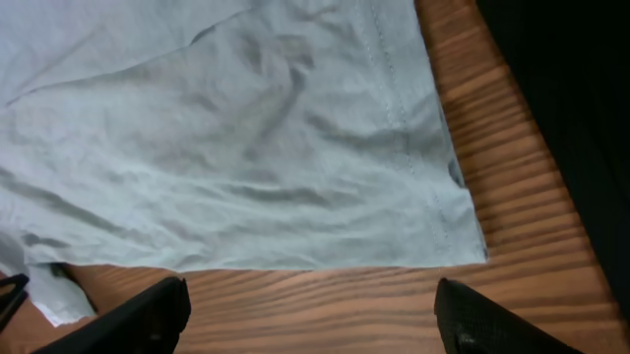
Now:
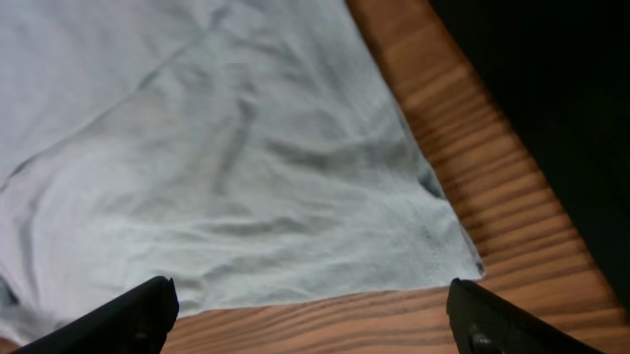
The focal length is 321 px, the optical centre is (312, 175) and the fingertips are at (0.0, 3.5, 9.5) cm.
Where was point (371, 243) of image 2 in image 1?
[388, 221]
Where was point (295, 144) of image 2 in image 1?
[336, 121]
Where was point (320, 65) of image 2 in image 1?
[378, 50]
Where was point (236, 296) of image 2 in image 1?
[244, 259]
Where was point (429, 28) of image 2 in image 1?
[475, 30]
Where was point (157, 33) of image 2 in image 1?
out of view
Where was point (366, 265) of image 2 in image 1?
[379, 242]
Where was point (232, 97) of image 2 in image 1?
[286, 67]
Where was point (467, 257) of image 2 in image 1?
[476, 242]
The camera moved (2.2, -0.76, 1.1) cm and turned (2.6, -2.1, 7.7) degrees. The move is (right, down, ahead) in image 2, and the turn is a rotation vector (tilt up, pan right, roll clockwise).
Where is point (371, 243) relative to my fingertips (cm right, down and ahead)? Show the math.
In image 1: (388, 221)
Lens distortion: small
Without the rotation = (388, 221) rotated by (-2.6, 2.1, -7.7) degrees = (408, 225)
Parallax in x = 408 − 371 = 37 px
Pixels from centre = 408 − 312 = 96 px
Depth = (focal length × move right − pixels from centre × move ahead) / parallax = (321 × 2.2 − 96 × 1.1) / 37 = (706.2 − 105.6) / 37 = 600.6 / 37 = 16.2 cm
Right of the camera = (x − centre x) × depth / focal length = (371 − 312) × 16.2 / 321 = 3.0 cm
Down from the camera = (y − centre y) × depth / focal length = (243 − 175) × 16.2 / 321 = 3.4 cm
Offset = (right, down, depth) − fingertips = (3.0, 3.4, 16.2) − (0.0, 3.5, 9.5) = (3.0, -0.1, 6.7) cm
Would the fingertips close on that exact spot? no
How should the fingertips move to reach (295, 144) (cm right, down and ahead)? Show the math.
In image 1: (336, 121)
Lens distortion: small
Without the rotation = (336, 121) rotated by (-2.6, 2.1, -7.7) degrees = (341, 132)
Parallax in x = 341 − 295 = 46 px
Pixels from centre = 341 − 312 = 29 px
Depth = (focal length × move right − pixels from centre × move ahead) / parallax = (321 × 2.2 − 29 × 1.1) / 46 = (706.2 − 31.9) / 46 = 674.3 / 46 = 14.7 cm
Right of the camera = (x − centre x) × depth / focal length = (295 − 312) × 14.7 / 321 = -0.8 cm
Down from the camera = (y − centre y) × depth / focal length = (144 − 175) × 14.7 / 321 = -1.4 cm
Offset = (right, down, depth) − fingertips = (-0.8, -1.4, 14.7) − (0.0, 3.5, 9.5) = (-0.8, -4.9, 5.2) cm
Would the fingertips close on that exact spot? no
